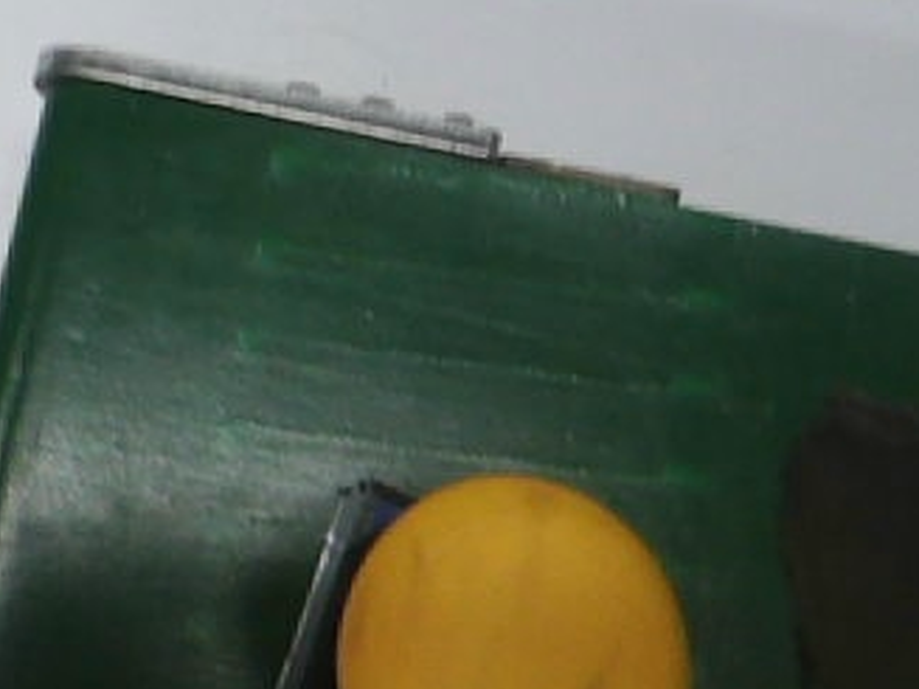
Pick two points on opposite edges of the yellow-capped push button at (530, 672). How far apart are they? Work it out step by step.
Real size ≈ 3.9 cm
Edges: (338, 672), (689, 672)
Apparent size = 689 - 338 = 351 px
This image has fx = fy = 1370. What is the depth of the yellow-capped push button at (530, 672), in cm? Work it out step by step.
Depth = focal length · real size / apparent size = 1370 · 3.9 / 351 = 15.2 cm
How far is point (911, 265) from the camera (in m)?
0.237
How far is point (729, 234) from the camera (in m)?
0.235
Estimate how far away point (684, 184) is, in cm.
30.5
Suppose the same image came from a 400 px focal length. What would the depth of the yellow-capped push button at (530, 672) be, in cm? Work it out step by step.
Depth = focal length · real size / apparent size = 400 · 3.9 / 351 = 4.4 cm
